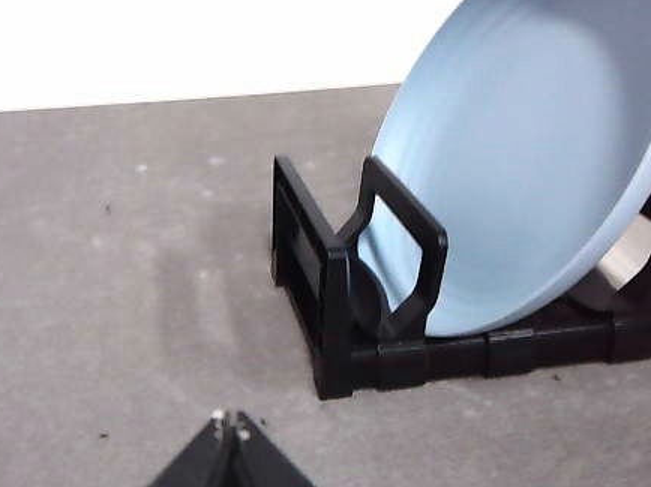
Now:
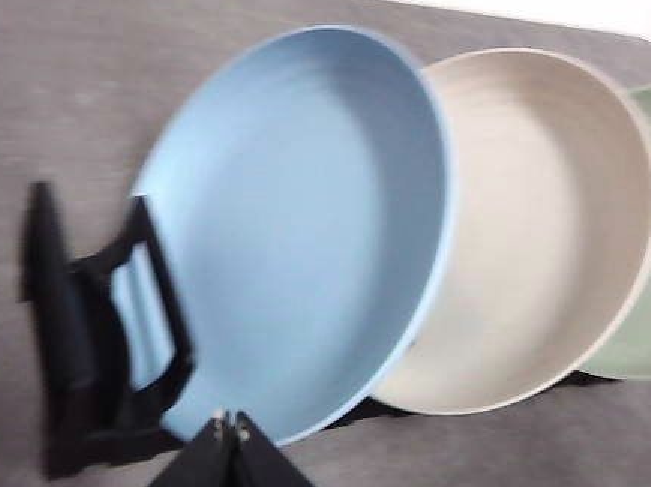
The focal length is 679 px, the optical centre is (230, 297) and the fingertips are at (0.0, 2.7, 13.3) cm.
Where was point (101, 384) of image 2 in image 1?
[358, 324]
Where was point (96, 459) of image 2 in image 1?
[364, 385]
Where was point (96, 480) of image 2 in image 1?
[367, 400]
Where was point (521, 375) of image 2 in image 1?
out of view
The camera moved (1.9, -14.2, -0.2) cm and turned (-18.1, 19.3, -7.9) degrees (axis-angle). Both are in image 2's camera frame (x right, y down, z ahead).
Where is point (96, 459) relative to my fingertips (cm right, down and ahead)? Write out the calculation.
Same point in image 1: (364, 385)
Lens distortion: small
Without the rotation = (364, 385) rotated by (18.1, -19.3, 7.9) degrees = (134, 169)
Parallax in y = 169 − 459 = -290 px
Pixels from centre = 169 − 297 = -128 px
Depth = (focal length × move down − pixels from centre × move ahead) ÷ parallax = (679 × (-14.2) − (-128) × (-0.2)) ÷ (-290) = (-9641.8 − 25.6) ÷ (-290) = -9667.4 ÷ (-290) = 33.3 cm
Right of the camera = (x − centre x) × depth ÷ focal length = (96 − 230) × 33.3 ÷ 679 = -6.6 cm
Down from the camera = (y − centre y) × depth ÷ focal length = (459 − 297) × 33.3 ÷ 679 = 7.9 cm
From the fingertips = (right, down, depth) − fingertips = (-6.6, 7.9, 33.3) − (0.0, 2.7, 13.3) = (-6.6, 5.2, 20.0) cm
Would the fingertips close on that exact spot? no
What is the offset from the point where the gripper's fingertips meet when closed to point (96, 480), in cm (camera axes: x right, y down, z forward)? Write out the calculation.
Same point in image 1: (367, 400)
Lens distortion: small
Without the rotation = (367, 400) rotated by (18.1, -19.3, 7.9) degrees = (134, 184)
Parallax in y = 184 − 480 = -296 px
Pixels from centre = 184 − 297 = -113 px
Depth = (focal length × move down − pixels from centre × move ahead) ÷ parallax = (679 × (-14.2) − (-113) × (-0.2)) ÷ (-296) = (-9641.8 − 22.6) ÷ (-296) = -9664.4 ÷ (-296) = 32.6 cm
Right of the camera = (x − centre x) × depth ÷ focal length = (96 − 230) × 32.6 ÷ 679 = -6.4 cm
Down from the camera = (y − centre y) × depth ÷ focal length = (480 − 297) × 32.6 ÷ 679 = 8.8 cm
From the fingertips = (right, down, depth) − fingertips = (-6.4, 8.8, 32.6) − (0.0, 2.7, 13.3) = (-6.4, 6.1, 19.3) cm
Would the fingertips close on that exact spot? no
